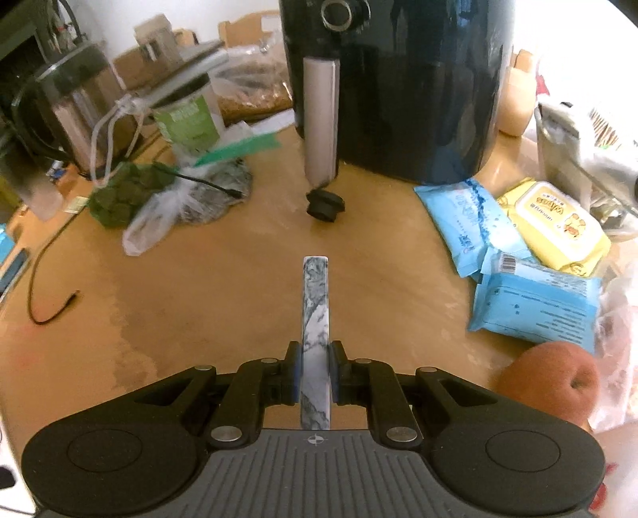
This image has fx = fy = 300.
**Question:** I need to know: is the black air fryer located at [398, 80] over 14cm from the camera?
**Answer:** yes

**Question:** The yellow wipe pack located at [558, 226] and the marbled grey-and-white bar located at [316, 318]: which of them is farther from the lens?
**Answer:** Of the pair the yellow wipe pack located at [558, 226] and the marbled grey-and-white bar located at [316, 318], the one farther out is the yellow wipe pack.

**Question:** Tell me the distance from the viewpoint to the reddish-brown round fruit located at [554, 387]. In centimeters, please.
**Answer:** The camera is separated from the reddish-brown round fruit located at [554, 387] by 13.2cm.

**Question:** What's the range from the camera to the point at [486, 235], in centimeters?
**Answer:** The range from the camera to the point at [486, 235] is 24.1cm.

